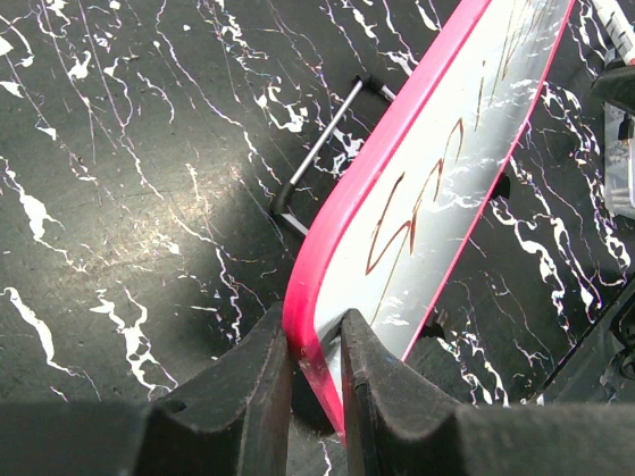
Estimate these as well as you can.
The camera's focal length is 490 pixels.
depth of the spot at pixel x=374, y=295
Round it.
0.17 m
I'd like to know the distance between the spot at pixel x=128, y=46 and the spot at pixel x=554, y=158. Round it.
0.41 m
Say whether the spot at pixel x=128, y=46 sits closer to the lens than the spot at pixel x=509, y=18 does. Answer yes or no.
No
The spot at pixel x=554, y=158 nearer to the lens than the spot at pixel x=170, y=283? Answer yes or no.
No
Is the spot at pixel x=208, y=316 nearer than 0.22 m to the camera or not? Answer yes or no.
No
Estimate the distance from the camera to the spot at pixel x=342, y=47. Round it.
0.41 m
